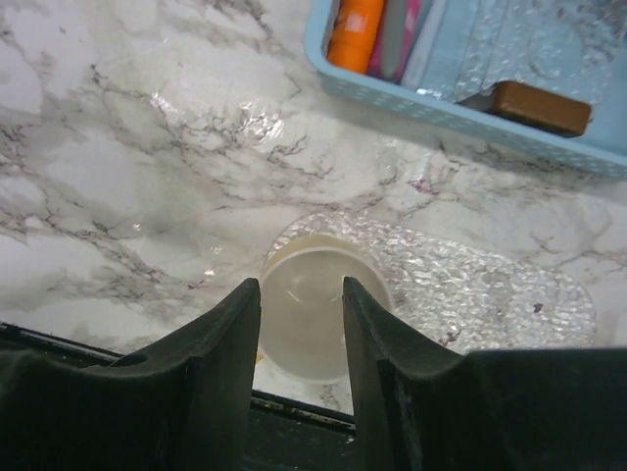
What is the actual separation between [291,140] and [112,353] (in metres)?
0.23

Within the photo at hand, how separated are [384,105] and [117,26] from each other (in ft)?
0.69

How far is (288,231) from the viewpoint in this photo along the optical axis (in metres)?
0.31

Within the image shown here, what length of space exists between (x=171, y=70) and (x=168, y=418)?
0.29 m

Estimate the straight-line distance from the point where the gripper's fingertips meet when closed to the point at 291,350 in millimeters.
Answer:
95

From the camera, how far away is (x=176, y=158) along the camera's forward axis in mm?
302

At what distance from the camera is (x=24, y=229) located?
0.31 metres

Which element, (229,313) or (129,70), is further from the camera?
(129,70)

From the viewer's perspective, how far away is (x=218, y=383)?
86 millimetres

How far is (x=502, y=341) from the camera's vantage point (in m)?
0.33

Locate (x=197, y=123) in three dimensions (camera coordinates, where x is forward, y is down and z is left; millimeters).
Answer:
(299, -90, 93)

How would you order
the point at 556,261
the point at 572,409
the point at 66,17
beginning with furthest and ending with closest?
the point at 556,261, the point at 66,17, the point at 572,409

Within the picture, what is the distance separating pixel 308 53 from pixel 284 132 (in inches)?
3.58

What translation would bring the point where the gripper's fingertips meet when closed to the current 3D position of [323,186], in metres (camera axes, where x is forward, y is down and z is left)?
(0.160, -0.061, -0.012)

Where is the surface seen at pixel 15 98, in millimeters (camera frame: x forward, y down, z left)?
(291, -107, 231)

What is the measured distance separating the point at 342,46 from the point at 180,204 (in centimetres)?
17.0

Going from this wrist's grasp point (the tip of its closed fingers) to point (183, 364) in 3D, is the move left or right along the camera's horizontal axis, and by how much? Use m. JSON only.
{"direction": "left", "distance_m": 0.019}

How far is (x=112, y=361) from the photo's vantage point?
325 millimetres

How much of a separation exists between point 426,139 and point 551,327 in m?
0.20

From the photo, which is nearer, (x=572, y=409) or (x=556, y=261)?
(x=572, y=409)

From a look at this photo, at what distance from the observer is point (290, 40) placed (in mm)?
292

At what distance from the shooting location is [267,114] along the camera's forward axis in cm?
30.0

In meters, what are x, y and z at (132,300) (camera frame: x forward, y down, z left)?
(0.317, 0.052, 0.153)

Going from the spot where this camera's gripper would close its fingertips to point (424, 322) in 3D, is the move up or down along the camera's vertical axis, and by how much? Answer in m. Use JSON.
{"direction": "down", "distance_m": 0.053}

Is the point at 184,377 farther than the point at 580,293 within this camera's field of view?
No

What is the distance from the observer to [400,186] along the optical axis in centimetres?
31.1

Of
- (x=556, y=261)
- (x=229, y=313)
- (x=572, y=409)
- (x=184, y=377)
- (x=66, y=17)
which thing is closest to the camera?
(x=572, y=409)
